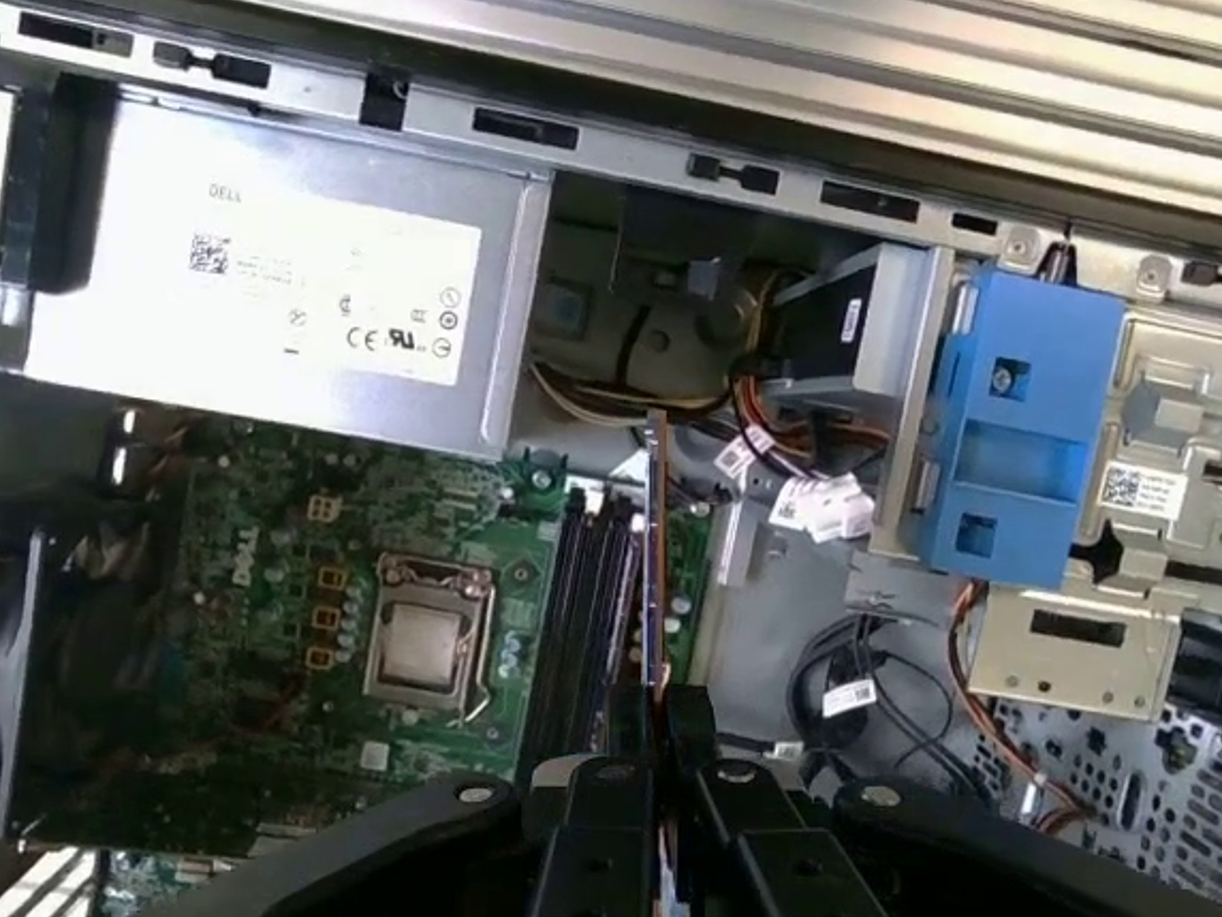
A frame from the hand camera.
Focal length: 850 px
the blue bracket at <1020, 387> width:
0.046 m
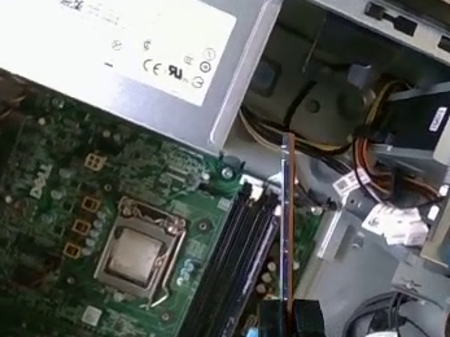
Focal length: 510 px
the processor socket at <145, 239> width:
0.050 m
